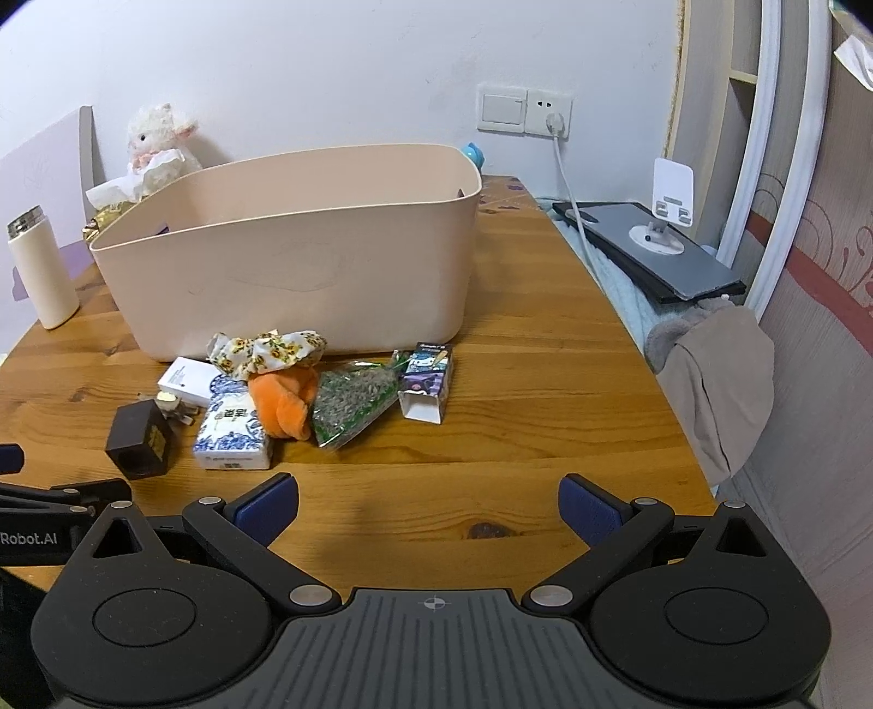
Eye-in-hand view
To fit around the small carton at (x=427, y=385), the fingers should spread 30 millimetres.
Measured in 3D, the distance from the small carton at (x=427, y=385) to the beige bin at (x=306, y=246) is 109 millimetres.
Physically, the small carton at (x=427, y=385) is about 51 millimetres in length.
